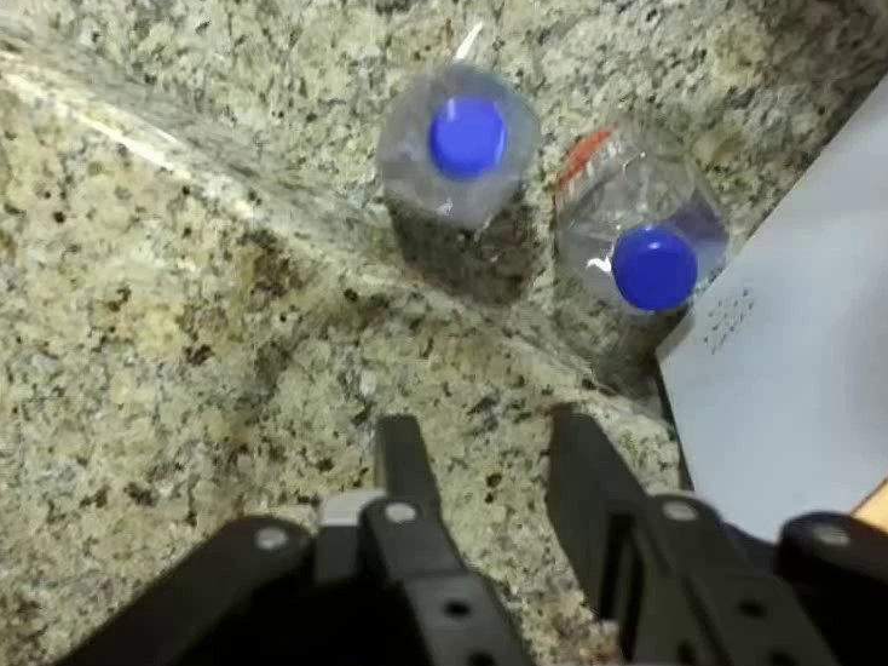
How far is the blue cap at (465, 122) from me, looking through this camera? 338 millimeters.
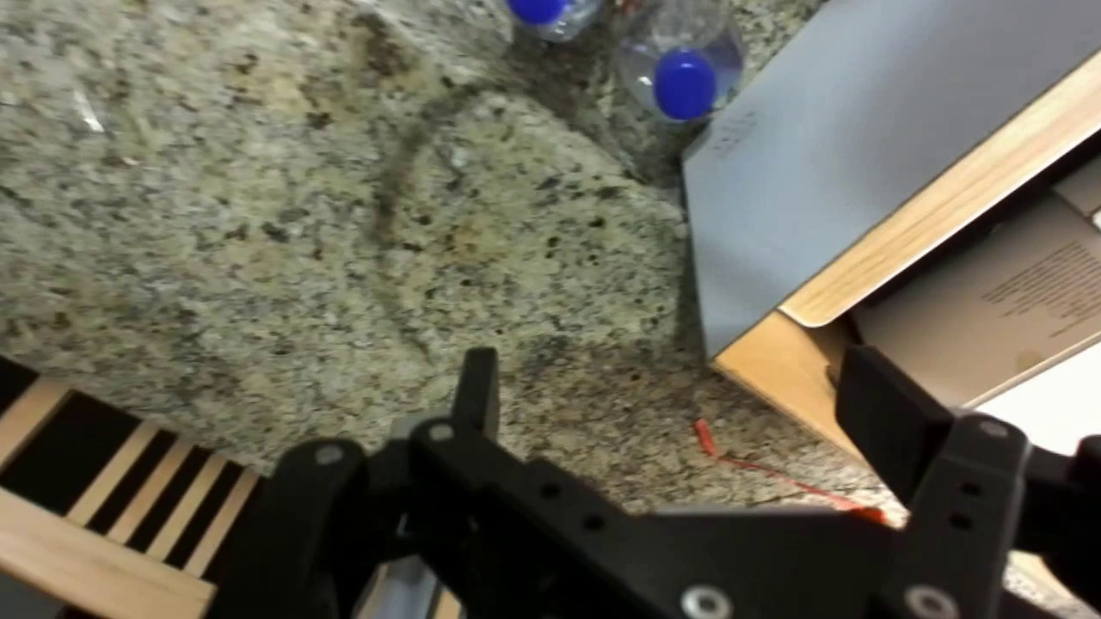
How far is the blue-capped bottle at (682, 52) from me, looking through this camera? 307 millimeters.
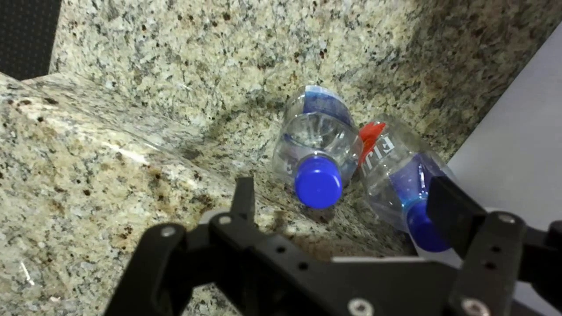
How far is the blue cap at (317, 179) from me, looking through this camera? 197 millimeters.
